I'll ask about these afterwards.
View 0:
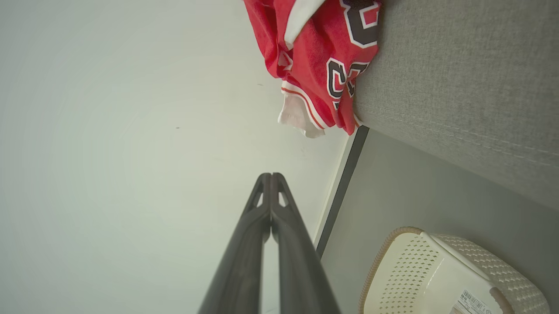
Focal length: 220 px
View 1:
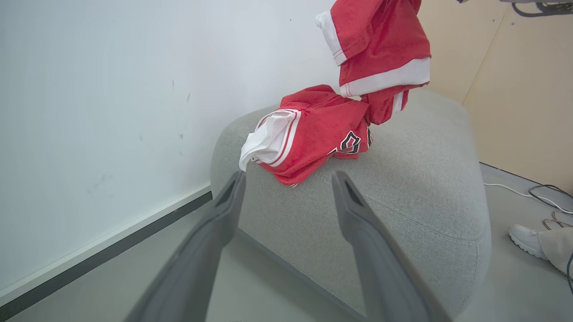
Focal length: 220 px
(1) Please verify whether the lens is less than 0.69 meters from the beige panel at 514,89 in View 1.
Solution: no
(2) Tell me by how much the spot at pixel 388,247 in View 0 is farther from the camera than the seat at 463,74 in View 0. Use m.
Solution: ~0.294 meters
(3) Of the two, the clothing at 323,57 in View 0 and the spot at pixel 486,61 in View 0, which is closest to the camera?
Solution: the spot at pixel 486,61 in View 0
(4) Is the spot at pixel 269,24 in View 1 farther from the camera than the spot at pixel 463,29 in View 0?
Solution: yes
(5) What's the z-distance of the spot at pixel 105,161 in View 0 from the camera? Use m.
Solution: ~0.592 meters
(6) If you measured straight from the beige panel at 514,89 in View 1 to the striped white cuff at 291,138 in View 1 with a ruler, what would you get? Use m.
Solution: ~1.424 meters
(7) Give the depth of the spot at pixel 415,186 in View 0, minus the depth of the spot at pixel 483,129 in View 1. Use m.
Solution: -0.686 meters
